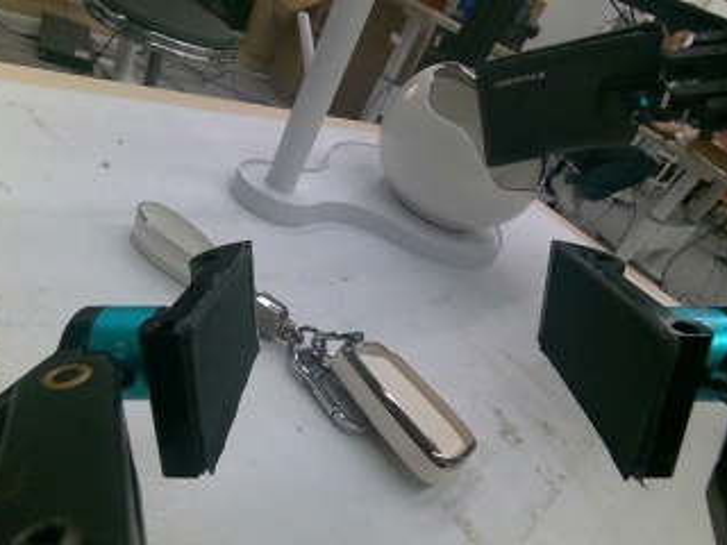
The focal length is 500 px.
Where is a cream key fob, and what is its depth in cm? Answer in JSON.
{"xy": [419, 425], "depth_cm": 19.4}
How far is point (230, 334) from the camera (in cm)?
8.8
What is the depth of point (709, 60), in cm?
31.7
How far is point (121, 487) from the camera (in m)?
0.049
